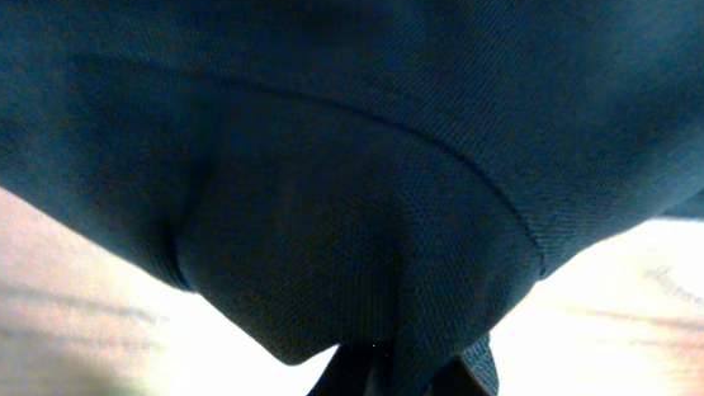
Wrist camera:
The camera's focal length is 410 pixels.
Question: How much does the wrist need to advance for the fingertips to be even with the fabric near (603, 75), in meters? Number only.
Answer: 0.07

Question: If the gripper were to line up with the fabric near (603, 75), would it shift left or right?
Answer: right

